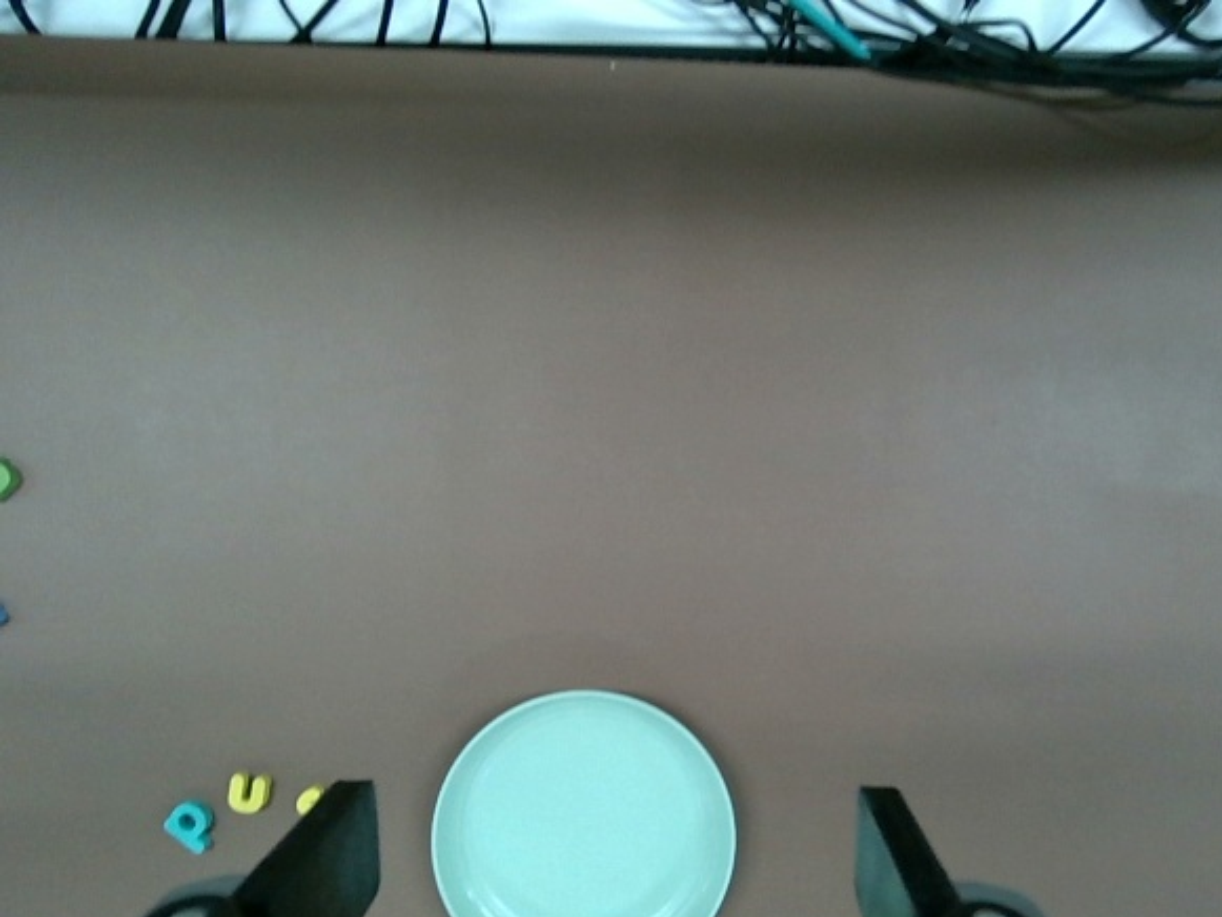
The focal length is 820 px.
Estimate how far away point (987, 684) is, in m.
0.563
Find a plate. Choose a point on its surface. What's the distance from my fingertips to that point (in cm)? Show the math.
Where the fingertips would meet: at (624, 804), depth: about 16.4 cm
Plate: at (581, 831), depth: about 54.9 cm
Ahead = object depth - fingertip depth = 54.9 - 16.4 = 38.5 cm
Right of the fingertips: about -5.5 cm
Down from the fingertips: about 15.9 cm
Distance = sqrt(ahead^2 + right^2 + down^2) = sqrt(38.5^2 + (-5.5)^2 + 15.9^2) = 42.0 cm
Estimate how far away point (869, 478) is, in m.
0.561
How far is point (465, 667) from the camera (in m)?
0.551
